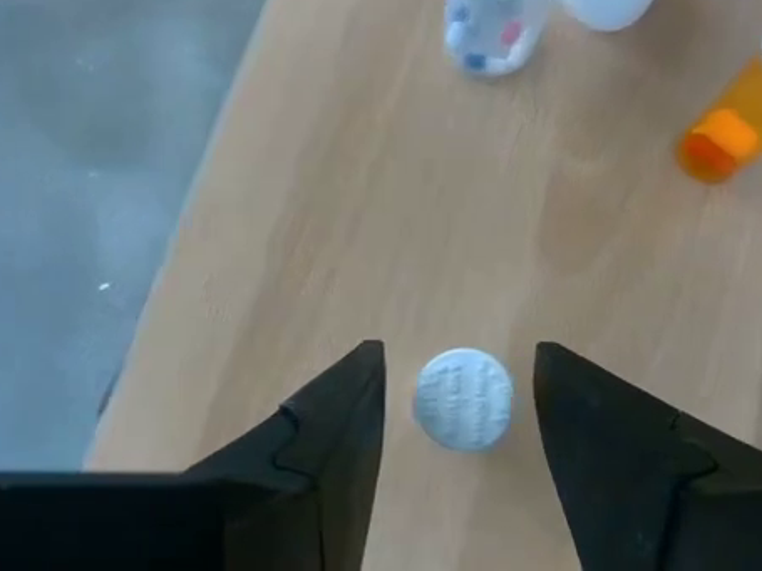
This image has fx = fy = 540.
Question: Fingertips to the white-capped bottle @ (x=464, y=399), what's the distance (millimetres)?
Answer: 13 millimetres

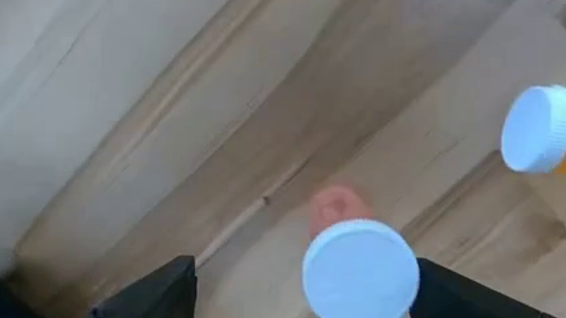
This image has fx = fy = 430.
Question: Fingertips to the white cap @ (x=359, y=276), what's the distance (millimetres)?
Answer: 20 millimetres

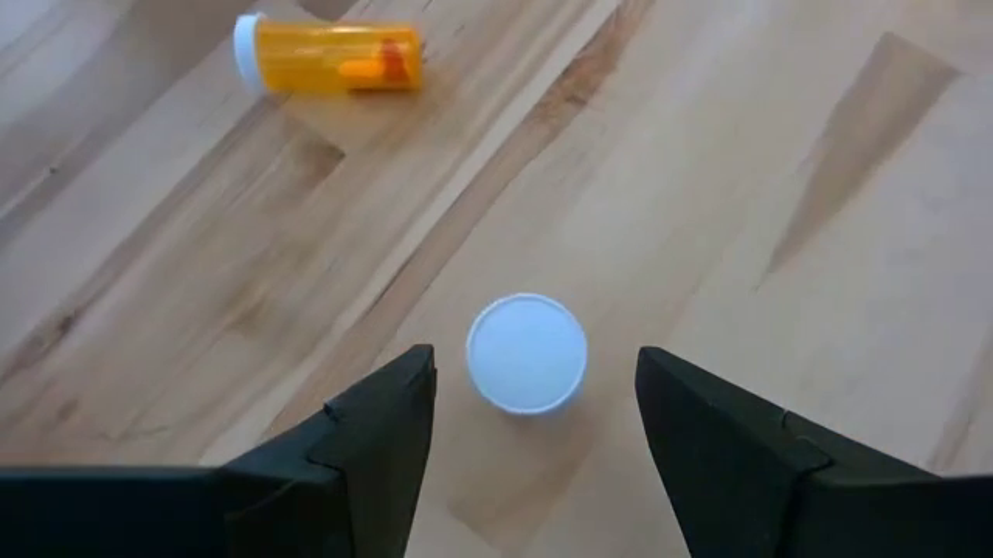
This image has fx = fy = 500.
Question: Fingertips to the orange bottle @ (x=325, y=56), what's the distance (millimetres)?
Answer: 144 millimetres

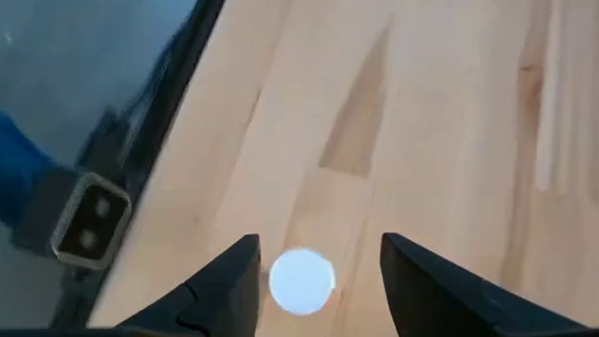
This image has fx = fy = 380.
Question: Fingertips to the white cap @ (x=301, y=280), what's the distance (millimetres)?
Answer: 111 millimetres

